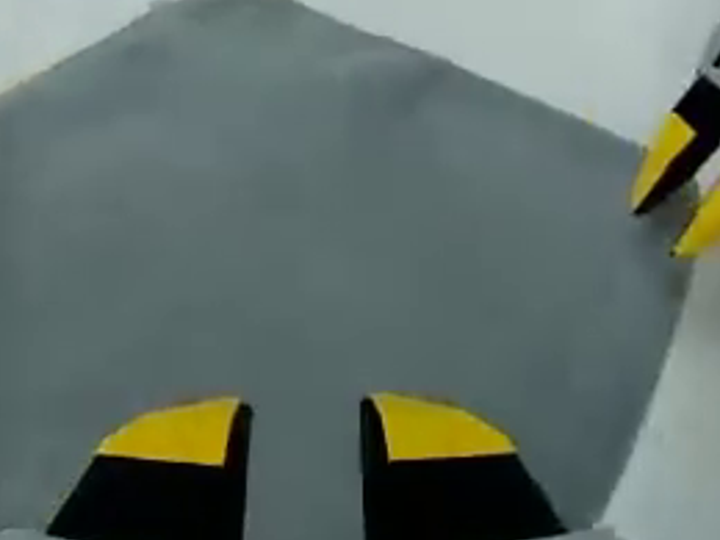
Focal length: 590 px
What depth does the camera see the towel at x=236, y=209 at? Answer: ~25.6 centimeters
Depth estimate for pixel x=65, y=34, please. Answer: ~33.2 centimeters
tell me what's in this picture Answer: a flat grey cloth-like sheet lies on a white surface, with two black and yellow gripper fingers at the bottom and another similar pair reaching in from the right.
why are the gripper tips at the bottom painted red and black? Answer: they're yellow and black, not red
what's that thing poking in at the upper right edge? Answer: it looks like the fingers of another gripper.
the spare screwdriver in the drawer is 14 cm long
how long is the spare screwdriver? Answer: the spare screwdriver is 14 cm long.
